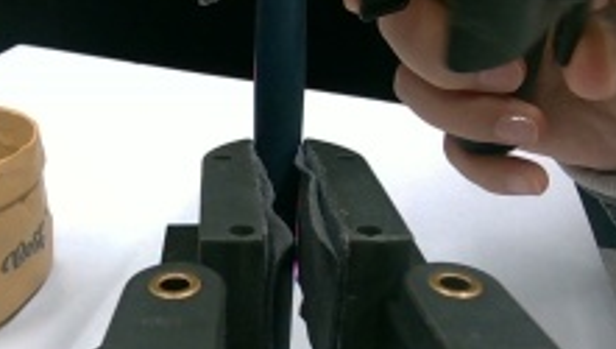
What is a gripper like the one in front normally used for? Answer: It is used to grasp and hold objects.
In three-dimensional space, how far apart are the spot at pixel (427, 132) and the point at pixel (280, 43)? Answer: Close to 42.6cm.
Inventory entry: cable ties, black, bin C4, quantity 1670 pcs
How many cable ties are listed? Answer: 1670 pcs
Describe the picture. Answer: A dark gripper with padded jaws is around a dark blue rod above a white surface, with a tan container on the left and a hand holding something dark on the right.
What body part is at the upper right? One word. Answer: Hand
